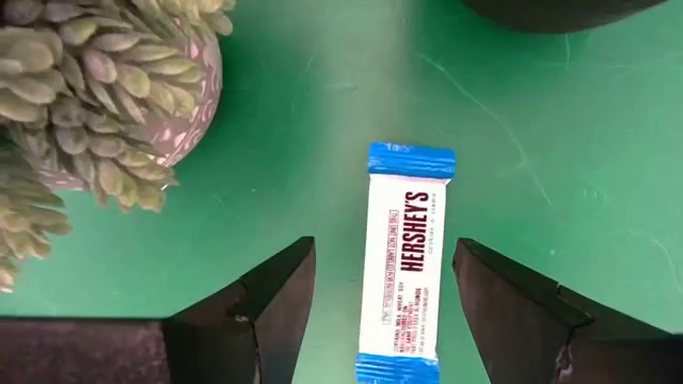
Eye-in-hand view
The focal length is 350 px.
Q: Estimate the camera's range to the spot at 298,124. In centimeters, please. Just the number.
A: 14.6
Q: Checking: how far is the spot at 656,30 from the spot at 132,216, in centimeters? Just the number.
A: 22.5
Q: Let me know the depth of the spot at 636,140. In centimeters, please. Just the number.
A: 12.5
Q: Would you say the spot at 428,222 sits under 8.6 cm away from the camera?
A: No.
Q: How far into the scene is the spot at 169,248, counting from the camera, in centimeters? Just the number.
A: 15.9
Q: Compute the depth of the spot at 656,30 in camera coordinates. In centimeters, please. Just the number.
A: 12.2
